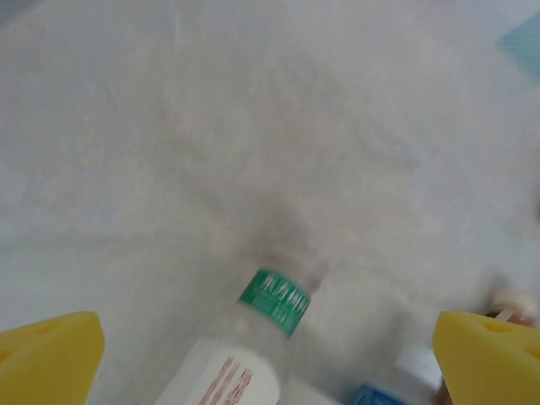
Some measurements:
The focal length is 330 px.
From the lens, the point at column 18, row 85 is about 22.1 centimeters away.
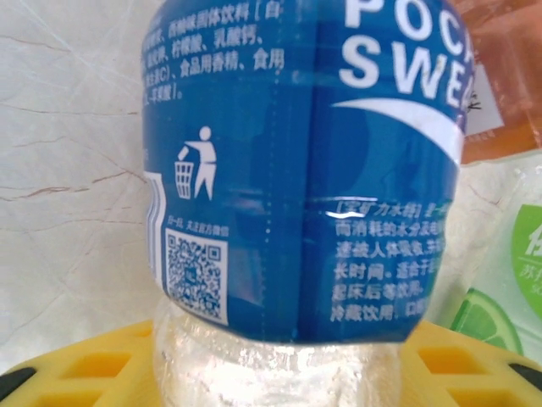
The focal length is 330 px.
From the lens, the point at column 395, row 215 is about 5.5 centimeters away.
